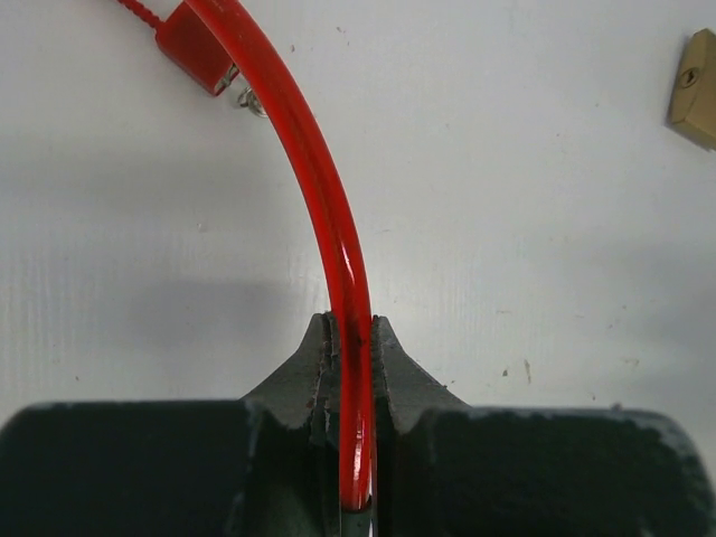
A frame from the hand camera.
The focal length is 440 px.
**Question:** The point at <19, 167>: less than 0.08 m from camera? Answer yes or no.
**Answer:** no

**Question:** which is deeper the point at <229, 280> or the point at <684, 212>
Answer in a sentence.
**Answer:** Between the point at <229, 280> and the point at <684, 212>, the object deeper in the scene is the point at <684, 212>.

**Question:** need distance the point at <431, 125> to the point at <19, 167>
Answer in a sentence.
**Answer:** The straight-line distance between the point at <431, 125> and the point at <19, 167> is 0.19 m.

